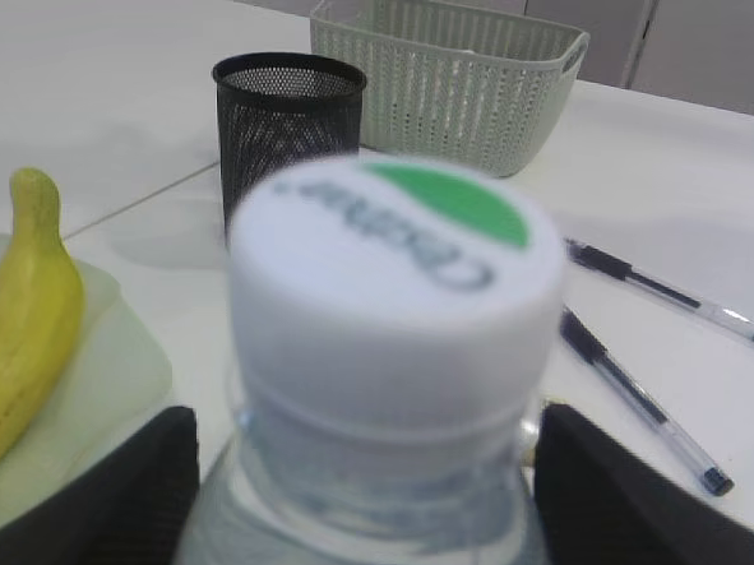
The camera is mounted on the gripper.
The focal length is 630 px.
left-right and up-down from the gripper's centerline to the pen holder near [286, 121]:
Left by 40 mm / up by 36 mm.
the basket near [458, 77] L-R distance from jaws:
Right by 68 mm.
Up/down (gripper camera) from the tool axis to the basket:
Up.
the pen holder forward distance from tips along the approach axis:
225 mm.
